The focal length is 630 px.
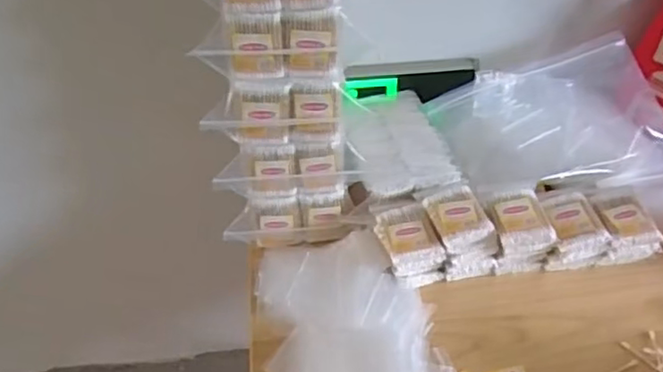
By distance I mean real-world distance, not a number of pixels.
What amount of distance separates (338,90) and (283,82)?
5.9cm

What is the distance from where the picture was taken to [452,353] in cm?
65.7

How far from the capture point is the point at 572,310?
0.692 metres

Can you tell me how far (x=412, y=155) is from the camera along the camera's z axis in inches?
31.37

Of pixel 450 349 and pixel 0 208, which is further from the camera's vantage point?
pixel 0 208

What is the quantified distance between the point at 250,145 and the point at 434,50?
341 mm

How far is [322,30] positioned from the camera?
633 mm

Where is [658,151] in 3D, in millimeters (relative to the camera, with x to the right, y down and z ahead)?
(420, -44, 814)

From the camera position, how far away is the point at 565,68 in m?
0.845

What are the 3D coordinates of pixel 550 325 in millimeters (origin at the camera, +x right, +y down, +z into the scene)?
(234, 149, 675)

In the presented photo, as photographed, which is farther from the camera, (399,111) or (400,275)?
(399,111)

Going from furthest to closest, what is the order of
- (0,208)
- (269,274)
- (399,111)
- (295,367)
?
(0,208), (399,111), (269,274), (295,367)

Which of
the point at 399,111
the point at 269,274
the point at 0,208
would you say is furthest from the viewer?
the point at 0,208

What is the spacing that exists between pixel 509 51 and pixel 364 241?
0.371m

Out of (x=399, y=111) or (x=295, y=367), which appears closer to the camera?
(x=295, y=367)

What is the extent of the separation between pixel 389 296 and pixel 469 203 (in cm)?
13.5

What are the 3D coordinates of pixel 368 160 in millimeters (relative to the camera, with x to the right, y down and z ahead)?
(45, -32, 785)

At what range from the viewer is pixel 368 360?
24.36 inches

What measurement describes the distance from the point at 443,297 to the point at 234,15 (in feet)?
1.279

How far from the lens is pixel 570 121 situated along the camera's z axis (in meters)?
0.805

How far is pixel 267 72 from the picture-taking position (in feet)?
2.161

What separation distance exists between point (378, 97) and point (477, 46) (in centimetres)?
15.6

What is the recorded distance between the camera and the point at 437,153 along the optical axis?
798 millimetres
